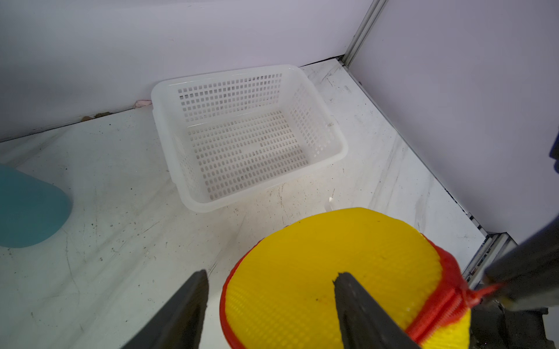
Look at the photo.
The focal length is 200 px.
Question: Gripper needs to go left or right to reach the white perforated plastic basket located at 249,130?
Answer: left

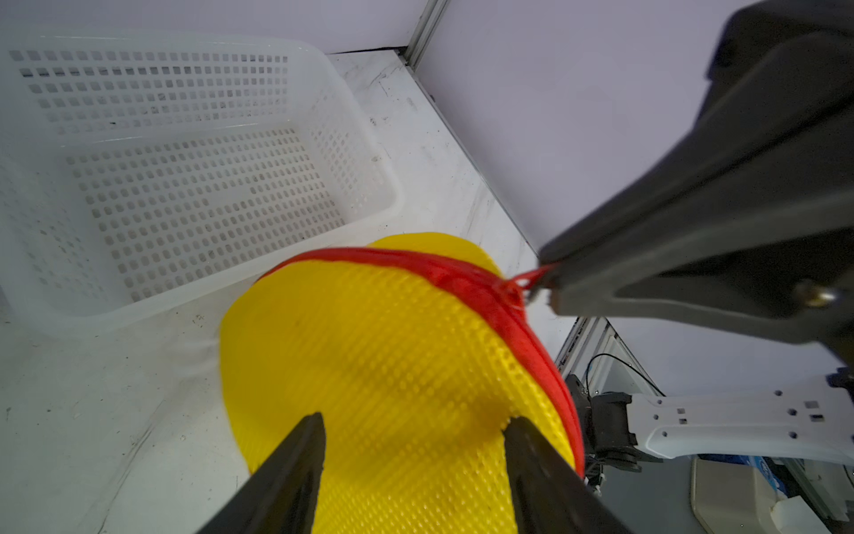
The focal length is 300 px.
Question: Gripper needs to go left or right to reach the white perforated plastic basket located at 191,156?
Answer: left

